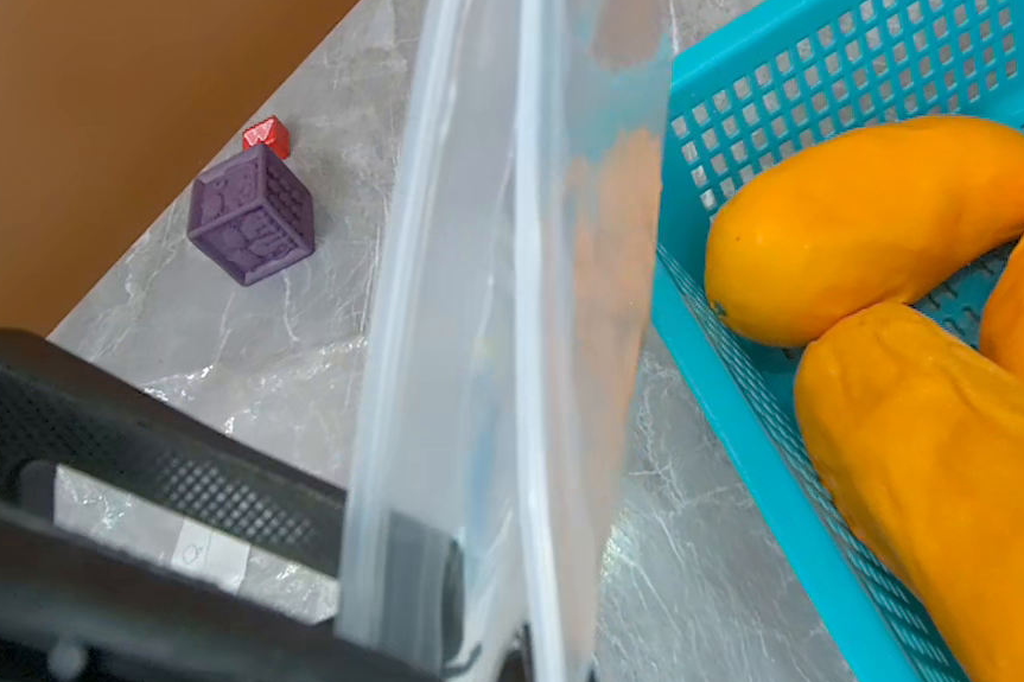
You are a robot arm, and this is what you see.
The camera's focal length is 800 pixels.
Q: If the image were mistakenly rotated a full 360 degrees, which side of centre would the purple cube at (253,217) land on, left or right?
A: Left.
Q: To push the purple cube at (253,217) off the nearer of the photo's left and right edges, which side of it do I poke, left or right?
A: Right.
